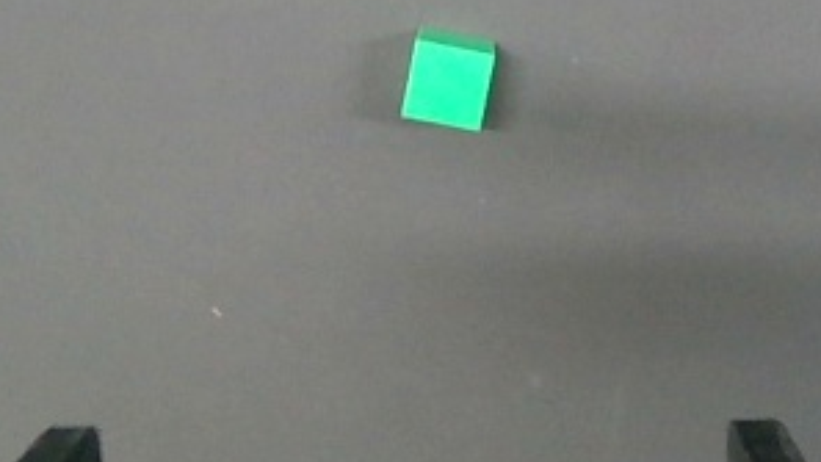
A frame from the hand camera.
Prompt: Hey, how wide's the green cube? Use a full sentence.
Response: To fit around the green cube, the fingers should spread 3.6cm.

